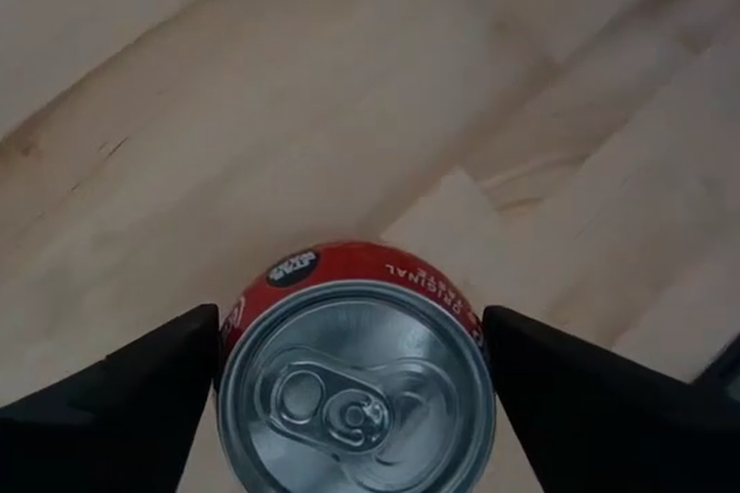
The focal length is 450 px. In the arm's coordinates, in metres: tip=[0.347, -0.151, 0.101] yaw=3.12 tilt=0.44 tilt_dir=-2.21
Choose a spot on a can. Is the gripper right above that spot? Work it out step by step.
Can: pixel (354, 377)
Going straight down, the gripper lands at: (353, 327)
Gap right in the image ≈ -0.007 m
Gap up in the image ≈ -0.007 m
Image right, in the arm's axes = (cos(yaw), sin(yaw)) = (cos(3.12), sin(3.12)) = (-1.000, 0.022)
Image up, in the arm's axes = (-sin(yaw), cos(yaw)) = (-0.022, -1.000)
Move = gap right * image right + gap up * image up = -0.007 * (-1.000, 0.022) + (-0.007) * (-0.022, -1.000) = (0.007, 0.007) m
Target = tip + move = (0.347, -0.151) + (0.007, 0.007) = (0.354, -0.144) m
Distance to move = sqrt(0.007^2 + 0.007^2) = 0.010 m
Lined up (within 0.02 m)? 0.010 < 0.02, so yes
